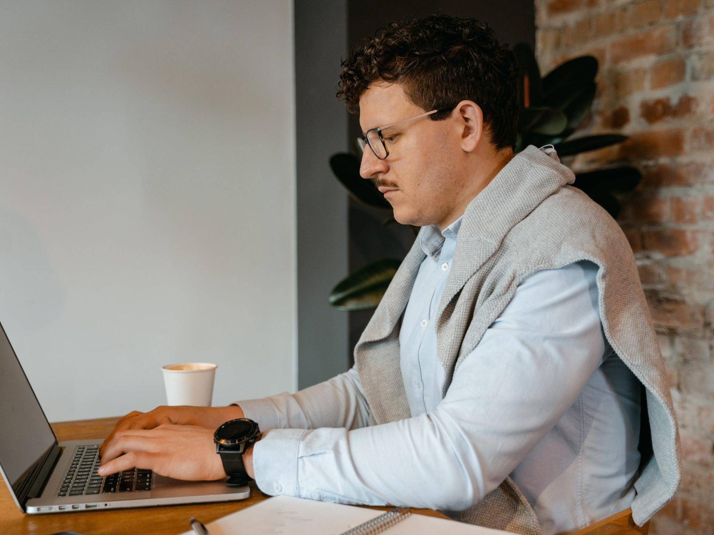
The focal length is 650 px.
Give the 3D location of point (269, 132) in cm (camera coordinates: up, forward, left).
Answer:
(50, 241, 32)

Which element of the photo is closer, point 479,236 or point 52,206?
point 479,236

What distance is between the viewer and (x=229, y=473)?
0.94 m

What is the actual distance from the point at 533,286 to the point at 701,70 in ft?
4.50

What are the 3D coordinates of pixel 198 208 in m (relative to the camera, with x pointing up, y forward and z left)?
(0.21, 2.31, 0.56)

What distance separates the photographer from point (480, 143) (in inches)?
48.5

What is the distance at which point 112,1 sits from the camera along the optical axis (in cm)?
218

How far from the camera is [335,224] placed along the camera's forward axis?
2257 millimetres

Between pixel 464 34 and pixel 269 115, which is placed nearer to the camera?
pixel 464 34

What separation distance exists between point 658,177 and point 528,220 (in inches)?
48.8

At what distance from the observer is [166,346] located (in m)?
2.28

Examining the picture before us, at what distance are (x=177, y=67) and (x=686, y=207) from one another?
1.73 m

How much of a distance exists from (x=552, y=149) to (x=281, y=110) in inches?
55.6

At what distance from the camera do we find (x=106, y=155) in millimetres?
2169

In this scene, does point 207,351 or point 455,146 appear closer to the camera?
point 455,146

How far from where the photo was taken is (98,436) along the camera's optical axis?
4.15 feet

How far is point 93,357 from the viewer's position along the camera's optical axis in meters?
2.17

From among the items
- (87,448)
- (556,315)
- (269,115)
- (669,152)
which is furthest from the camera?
(269,115)

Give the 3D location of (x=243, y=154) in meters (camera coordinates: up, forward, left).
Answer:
(0.41, 2.37, 0.41)

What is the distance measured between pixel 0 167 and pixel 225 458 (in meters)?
1.54

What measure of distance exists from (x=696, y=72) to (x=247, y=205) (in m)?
1.52

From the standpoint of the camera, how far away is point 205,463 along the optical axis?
93cm

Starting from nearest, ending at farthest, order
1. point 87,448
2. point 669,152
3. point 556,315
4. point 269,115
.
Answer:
point 556,315, point 87,448, point 669,152, point 269,115
